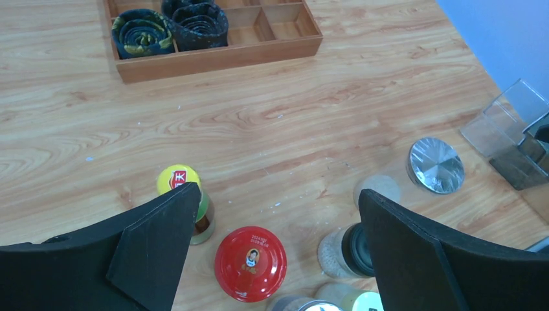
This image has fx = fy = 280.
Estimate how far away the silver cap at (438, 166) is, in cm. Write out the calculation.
True span ≈ 6.7 cm
Endpoints: (410, 152), (464, 179)
Span in pixels = √((464 − 410)² + (179 − 152)²) = 60 px
Depth = focal length × true span ÷ span in pixels = 280 × 6.7 ÷ 60 = 31.3 cm
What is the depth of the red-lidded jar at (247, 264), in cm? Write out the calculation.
True span ≈ 6.5 cm
Endpoints: (215, 264), (287, 264)
Span in pixels = 287 − 215 = 72 px
Depth = focal length × true span ÷ span in pixels = 280 × 6.5 ÷ 72 = 25.3 cm
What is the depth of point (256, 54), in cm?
48.4
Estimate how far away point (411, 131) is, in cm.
52.5
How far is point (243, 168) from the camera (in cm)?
42.8
